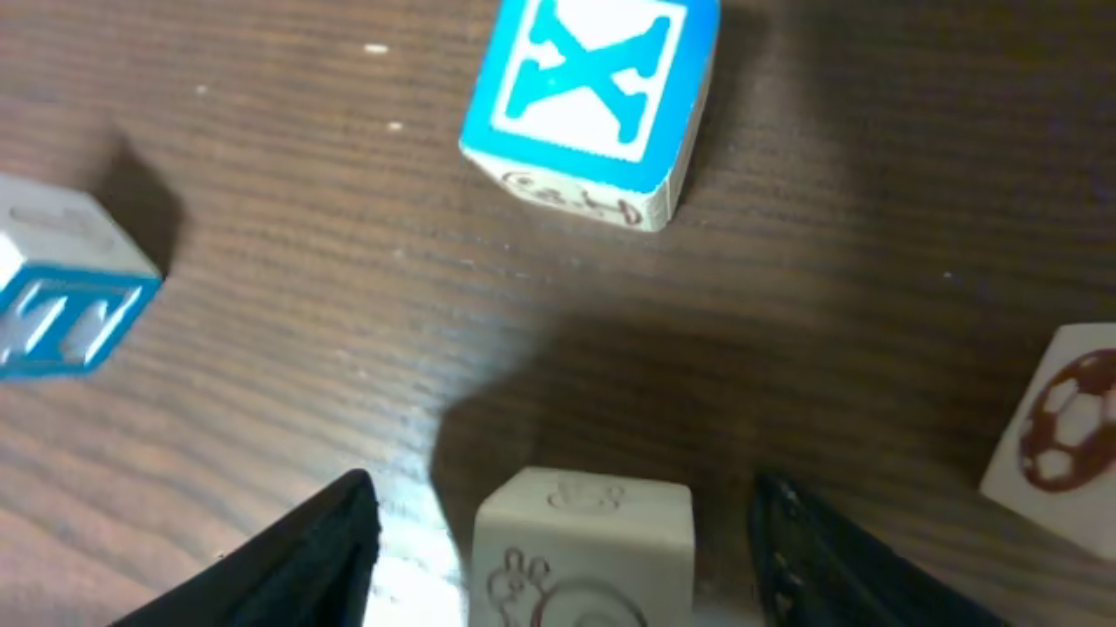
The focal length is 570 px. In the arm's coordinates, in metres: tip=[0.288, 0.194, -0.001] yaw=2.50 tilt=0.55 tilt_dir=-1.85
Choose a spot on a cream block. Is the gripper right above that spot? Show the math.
Cream block: at (585, 544)
Where the gripper would land: (551, 518)
Error right in the image ≈ 0.009 m
Error up in the image ≈ 0.002 m
Image right, in the arm's axes = (cos(yaw), sin(yaw)) = (cos(2.50), sin(2.50)) = (-0.801, 0.598)
Image up, in the arm's axes = (-sin(yaw), cos(yaw)) = (-0.598, -0.801)
Move = error right · image right + error up · image up = 0.009 · (-0.801, 0.598) + 0.002 · (-0.598, -0.801) = (-0.008, 0.004) m
New position = tip + move = (0.288, 0.194) + (-0.008, 0.004) = (0.280, 0.198) m
Distance to move = √((-0.008)² + 0.004²) = 0.009 m
Lined up (within 0.02 m)? 0.009 < 0.02, so yes
